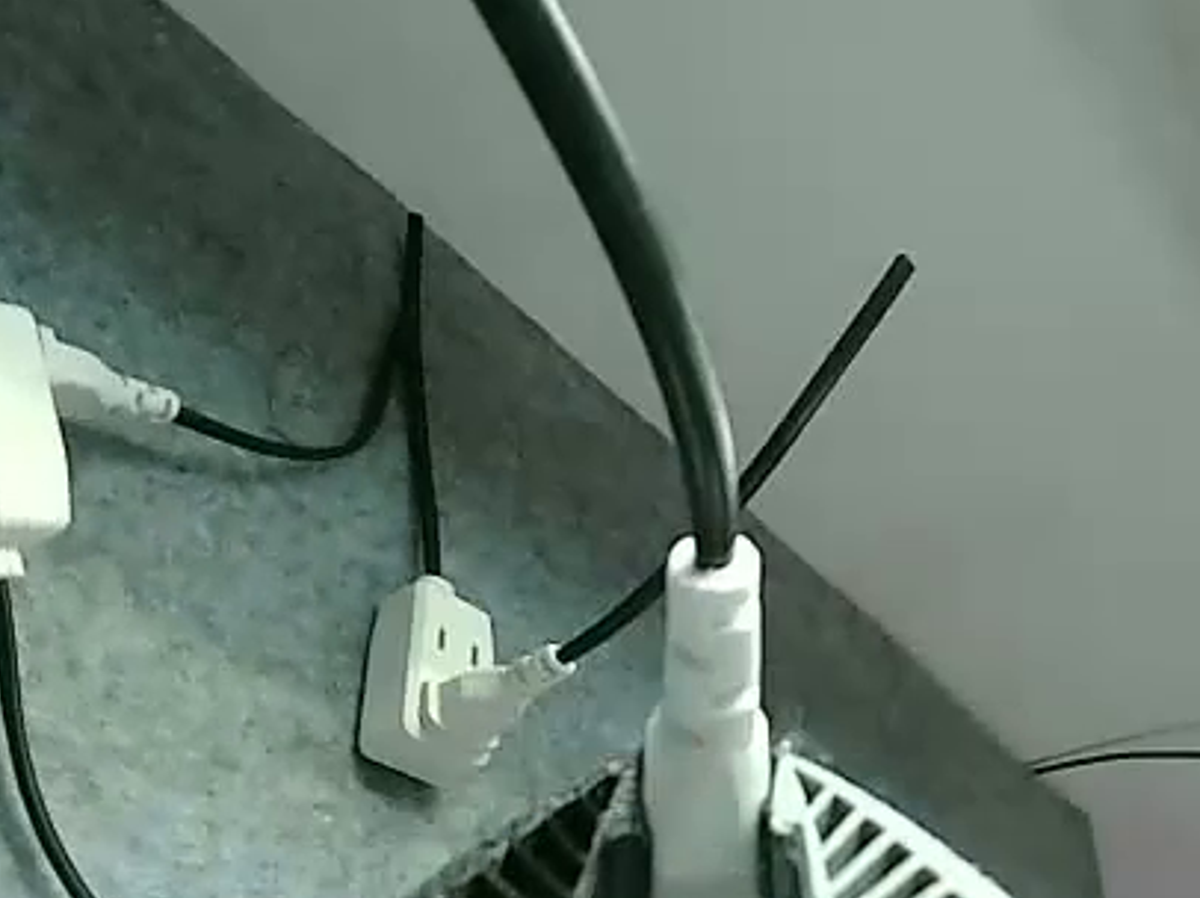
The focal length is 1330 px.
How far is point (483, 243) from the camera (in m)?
0.449
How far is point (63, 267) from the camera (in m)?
0.330
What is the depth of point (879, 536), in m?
0.575
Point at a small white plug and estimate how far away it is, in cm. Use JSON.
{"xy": [438, 701], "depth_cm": 33.8}
